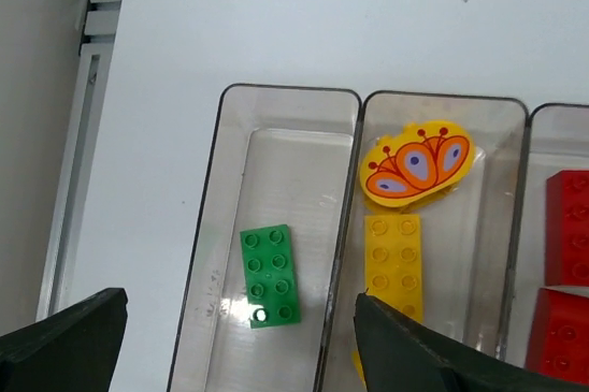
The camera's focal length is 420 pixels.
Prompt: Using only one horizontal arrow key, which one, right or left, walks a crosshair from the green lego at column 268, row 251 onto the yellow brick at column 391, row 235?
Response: right

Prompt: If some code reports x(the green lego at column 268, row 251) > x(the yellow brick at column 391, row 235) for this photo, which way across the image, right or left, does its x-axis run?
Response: left

